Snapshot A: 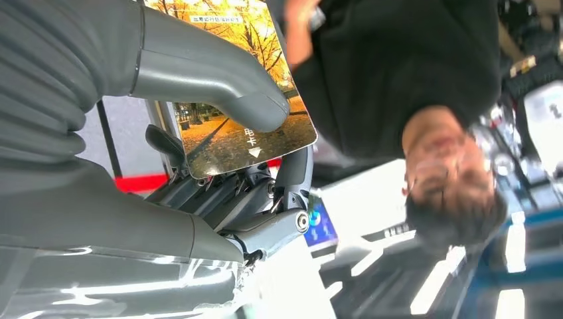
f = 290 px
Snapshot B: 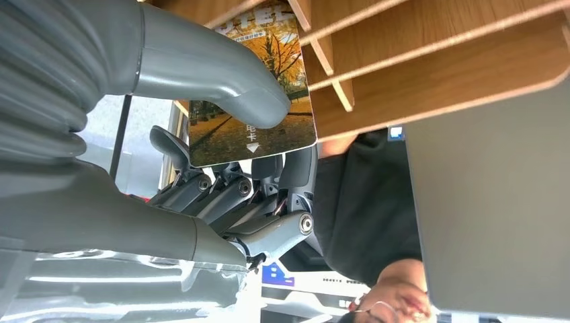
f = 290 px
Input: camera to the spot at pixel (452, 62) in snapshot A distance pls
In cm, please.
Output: 61.3
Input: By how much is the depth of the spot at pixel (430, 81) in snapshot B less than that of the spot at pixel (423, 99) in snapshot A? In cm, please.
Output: 48.6
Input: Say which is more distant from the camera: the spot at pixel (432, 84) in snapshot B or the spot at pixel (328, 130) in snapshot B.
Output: spot at pixel (328, 130) in snapshot B
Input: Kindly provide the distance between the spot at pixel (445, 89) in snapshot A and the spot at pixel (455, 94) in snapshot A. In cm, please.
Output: 2.3
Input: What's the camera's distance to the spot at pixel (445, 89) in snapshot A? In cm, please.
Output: 62.1
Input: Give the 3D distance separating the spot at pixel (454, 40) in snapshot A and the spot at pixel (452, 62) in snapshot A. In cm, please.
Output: 4.5
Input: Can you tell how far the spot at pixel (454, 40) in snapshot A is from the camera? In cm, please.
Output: 60.6
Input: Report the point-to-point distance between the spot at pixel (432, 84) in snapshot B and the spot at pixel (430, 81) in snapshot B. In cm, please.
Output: 0.2
